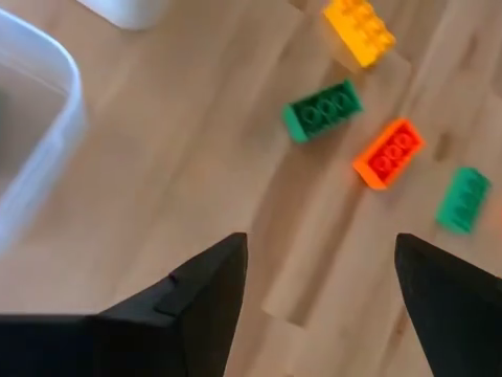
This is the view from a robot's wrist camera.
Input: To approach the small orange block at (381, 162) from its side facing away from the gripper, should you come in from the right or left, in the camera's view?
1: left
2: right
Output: 2
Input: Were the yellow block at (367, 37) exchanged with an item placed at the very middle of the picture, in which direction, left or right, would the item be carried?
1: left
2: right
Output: 2
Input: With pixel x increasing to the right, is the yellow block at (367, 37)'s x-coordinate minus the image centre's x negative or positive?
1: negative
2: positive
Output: 2
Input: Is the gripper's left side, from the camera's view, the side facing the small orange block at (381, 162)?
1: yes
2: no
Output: 2
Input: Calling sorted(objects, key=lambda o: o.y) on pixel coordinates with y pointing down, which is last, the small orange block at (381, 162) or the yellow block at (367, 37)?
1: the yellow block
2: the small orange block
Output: 2
